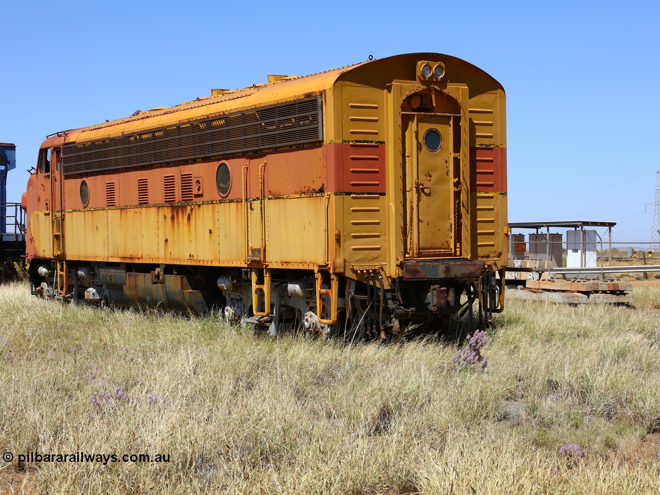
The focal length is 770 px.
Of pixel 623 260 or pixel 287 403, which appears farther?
pixel 623 260

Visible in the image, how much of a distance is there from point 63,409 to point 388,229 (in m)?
4.68

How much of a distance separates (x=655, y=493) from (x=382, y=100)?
628 centimetres

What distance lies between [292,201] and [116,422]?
15.5ft

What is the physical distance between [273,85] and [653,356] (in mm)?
6407

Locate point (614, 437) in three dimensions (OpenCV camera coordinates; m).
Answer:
(2.34, 1.57, 6.28)

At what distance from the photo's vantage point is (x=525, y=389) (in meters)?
8.04

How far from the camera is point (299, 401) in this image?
7.15 metres

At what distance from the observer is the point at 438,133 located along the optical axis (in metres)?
10.0

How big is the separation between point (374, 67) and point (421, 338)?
12.3 feet

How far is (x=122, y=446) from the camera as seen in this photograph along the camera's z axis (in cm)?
559

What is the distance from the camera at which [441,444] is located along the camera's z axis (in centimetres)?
598

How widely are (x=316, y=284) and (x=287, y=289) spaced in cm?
90

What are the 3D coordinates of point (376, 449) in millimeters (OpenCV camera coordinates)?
(339, 1471, 5596)

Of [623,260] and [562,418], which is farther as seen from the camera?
[623,260]

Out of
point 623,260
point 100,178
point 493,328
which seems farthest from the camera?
point 623,260

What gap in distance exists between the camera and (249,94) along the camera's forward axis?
1124cm

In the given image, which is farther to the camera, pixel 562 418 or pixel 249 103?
pixel 249 103

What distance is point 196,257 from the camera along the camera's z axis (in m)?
12.3

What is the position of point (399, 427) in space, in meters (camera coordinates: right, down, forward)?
(0.56, 1.45, 6.16)

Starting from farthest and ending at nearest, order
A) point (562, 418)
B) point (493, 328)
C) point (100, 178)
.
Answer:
point (100, 178)
point (493, 328)
point (562, 418)

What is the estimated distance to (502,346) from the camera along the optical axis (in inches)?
406

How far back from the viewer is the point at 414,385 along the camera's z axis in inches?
296
